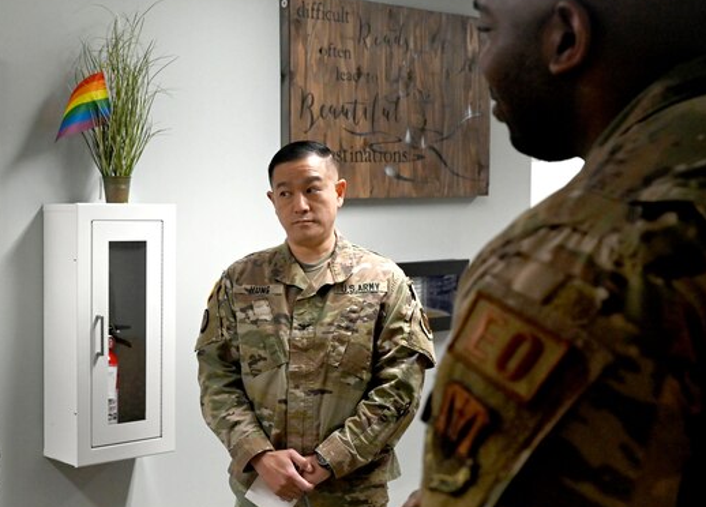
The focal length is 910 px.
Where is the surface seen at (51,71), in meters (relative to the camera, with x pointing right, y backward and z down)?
(-0.92, -2.73, -0.56)

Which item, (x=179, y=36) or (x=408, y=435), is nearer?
(x=179, y=36)

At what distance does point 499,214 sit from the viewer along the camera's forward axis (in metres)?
4.30

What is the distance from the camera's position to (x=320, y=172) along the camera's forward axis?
8.13ft

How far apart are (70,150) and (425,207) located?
167 centimetres

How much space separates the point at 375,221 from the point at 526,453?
3117mm

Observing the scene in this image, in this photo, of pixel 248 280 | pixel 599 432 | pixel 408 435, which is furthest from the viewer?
pixel 408 435

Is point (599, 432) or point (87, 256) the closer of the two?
point (599, 432)

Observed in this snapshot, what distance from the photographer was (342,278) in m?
2.46

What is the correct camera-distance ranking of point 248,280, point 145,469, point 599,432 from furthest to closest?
point 145,469, point 248,280, point 599,432

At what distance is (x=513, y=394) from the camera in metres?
0.62

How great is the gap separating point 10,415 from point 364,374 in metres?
1.11

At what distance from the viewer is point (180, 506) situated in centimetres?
314

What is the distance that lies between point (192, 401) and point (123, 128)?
993 mm

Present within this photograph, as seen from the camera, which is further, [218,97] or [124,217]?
[218,97]

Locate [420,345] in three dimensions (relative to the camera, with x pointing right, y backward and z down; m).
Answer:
(0.18, -2.47, 0.25)

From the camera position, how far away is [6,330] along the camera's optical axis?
2.67 m

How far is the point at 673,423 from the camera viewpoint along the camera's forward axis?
605 millimetres

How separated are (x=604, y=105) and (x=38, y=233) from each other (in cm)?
232

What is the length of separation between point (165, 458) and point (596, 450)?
2670mm

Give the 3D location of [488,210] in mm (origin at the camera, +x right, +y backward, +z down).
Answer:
(619, -4242, -198)

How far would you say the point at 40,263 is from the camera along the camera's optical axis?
2.74m

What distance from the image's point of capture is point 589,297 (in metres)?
0.61
